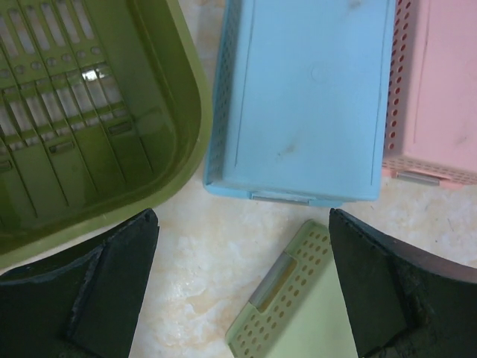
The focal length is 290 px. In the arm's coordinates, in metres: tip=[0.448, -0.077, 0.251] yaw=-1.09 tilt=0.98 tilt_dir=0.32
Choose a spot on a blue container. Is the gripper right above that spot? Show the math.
Blue container: at (300, 96)
Going straight down, the gripper lands at: (205, 211)
Error right in the image ≈ 0.094 m
Error up in the image ≈ 0.125 m
Image right, in the arm's axes = (cos(yaw), sin(yaw)) = (cos(-1.09), sin(-1.09)) = (0.462, -0.887)
Image up, in the arm's axes = (-sin(yaw), cos(yaw)) = (0.887, 0.462)
Move = error right × image right + error up × image up = 0.094 × (0.462, -0.887) + 0.125 × (0.887, 0.462) = (0.154, -0.026) m
Goal = tip + move = (0.448, -0.077) + (0.154, -0.026) = (0.602, -0.103) m
Distance to move = √(0.154² + (-0.026)²) = 0.156 m
Lined up (within 0.02 m)? 0.156 ≥ 0.02, so no
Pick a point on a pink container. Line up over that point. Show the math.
Pink container: at (431, 123)
Going straight down, the gripper lands at: (205, 211)
Error right in the image ≈ 0.272 m
Error up in the image ≈ 0.108 m
Image right, in the arm's axes = (cos(yaw), sin(yaw)) = (cos(-1.09), sin(-1.09)) = (0.462, -0.887)
Image up, in the arm's axes = (-sin(yaw), cos(yaw)) = (0.887, 0.462)
Move = error right × image right + error up × image up = 0.272 × (0.462, -0.887) + 0.108 × (0.887, 0.462) = (0.221, -0.191) m
Goal = tip + move = (0.448, -0.077) + (0.221, -0.191) = (0.669, -0.268) m
Distance to move = √(0.221² + (-0.191)²) = 0.292 m
Lined up to begin with (within 0.02 m)? 0.292 ≥ 0.02, so no
